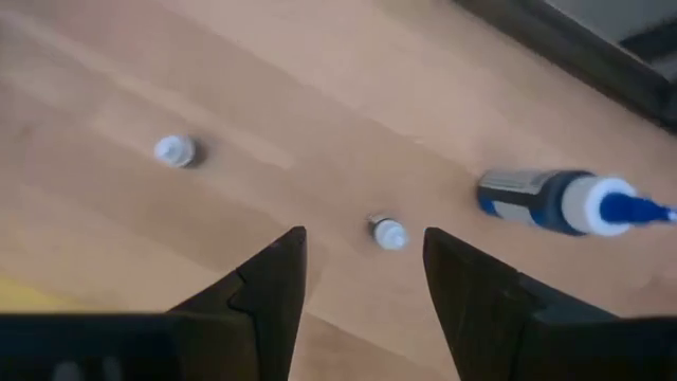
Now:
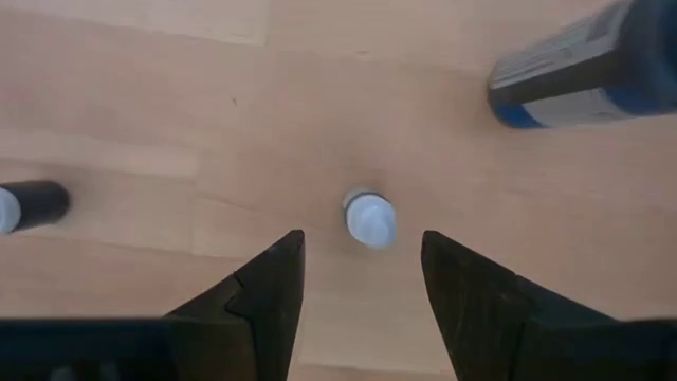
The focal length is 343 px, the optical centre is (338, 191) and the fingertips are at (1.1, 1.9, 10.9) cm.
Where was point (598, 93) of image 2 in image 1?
[527, 211]
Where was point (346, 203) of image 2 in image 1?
[377, 221]
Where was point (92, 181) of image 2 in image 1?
[223, 148]
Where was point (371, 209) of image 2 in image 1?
[395, 227]
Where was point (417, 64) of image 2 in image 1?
[442, 155]
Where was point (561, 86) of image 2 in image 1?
[512, 200]
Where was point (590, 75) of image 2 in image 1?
[526, 201]
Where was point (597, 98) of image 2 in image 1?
[527, 213]
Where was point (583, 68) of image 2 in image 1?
[524, 196]
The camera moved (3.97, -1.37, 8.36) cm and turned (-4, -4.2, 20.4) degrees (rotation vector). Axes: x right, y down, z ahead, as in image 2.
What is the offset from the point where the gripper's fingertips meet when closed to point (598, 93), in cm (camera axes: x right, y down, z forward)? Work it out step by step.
Same point in image 1: (527, 211)
Lens distortion: small
Corrected for the turn = (527, 211) rotated by (4, 4.2, -20.4) degrees = (552, 113)
Shift in x = 552 - 598 = -46 px
Pixels from centre = 552 - 338 = 214 px
Depth = (focal length × move right - pixels from centre × move ahead) / shift = (343 × 3.97 - 214 × 8.36) / (-46) = (1361.71 - 1789.04) / (-46) = -427.33 / (-46) = 9.3 cm
Right of the camera = (x - centre x) × depth / focal length = (598 - 338) × 9.3 / 343 = 7.0 cm
Down from the camera = (y - centre y) × depth / focal length = (93 - 191) × 9.3 / 343 = -2.7 cm
Offset = (right, down, depth) - fingertips = (7.0, -2.7, 9.3) - (1.1, 1.9, 10.9) = (5.9, -4.6, -1.6) cm
Between the fingers? no
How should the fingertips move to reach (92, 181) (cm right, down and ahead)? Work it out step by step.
Same point in image 1: (223, 148)
Lens distortion: small
Corrected for the turn = (223, 148) rotated by (4, 4.2, -20.4) degrees = (237, 163)
Shift in x = 237 - 92 = 145 px
Pixels from centre = 237 - 338 = -101 px
Depth = (focal length × move right - pixels from centre × move ahead) / shift = (343 × 3.97 - (-101) × 8.36) / 145 = (1361.71 - (-844.36)) / 145 = 2206.07 / 145 = 15.2 cm
Right of the camera = (x - centre x) × depth / focal length = (92 - 338) × 15.2 / 343 = -10.9 cm
Down from the camera = (y - centre y) × depth / focal length = (181 - 191) × 15.2 / 343 = -0.4 cm
Offset = (right, down, depth) - fingertips = (-10.9, -0.4, 15.2) - (1.1, 1.9, 10.9) = (-12.0, -2.3, 4.3) cm
Between the fingers? no
